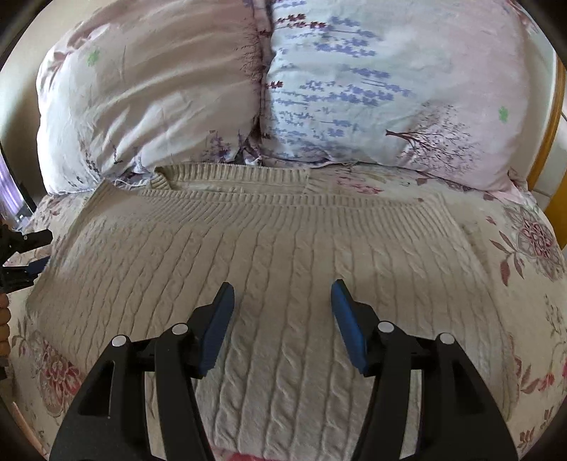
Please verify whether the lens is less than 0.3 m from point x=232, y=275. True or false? True
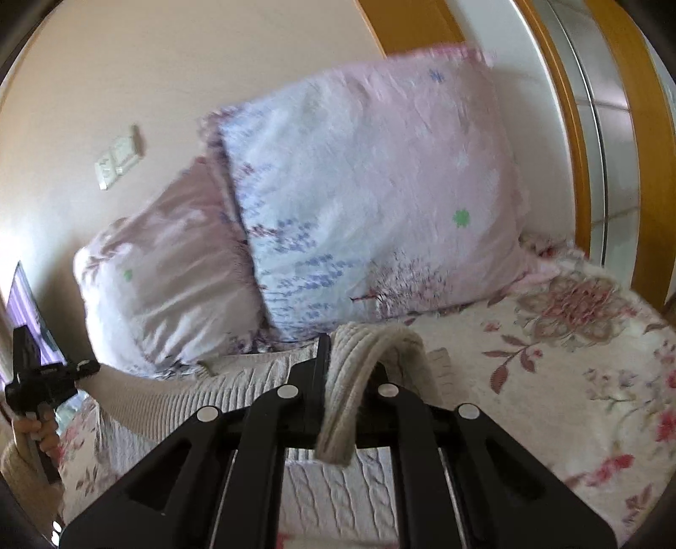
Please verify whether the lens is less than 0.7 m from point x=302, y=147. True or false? True
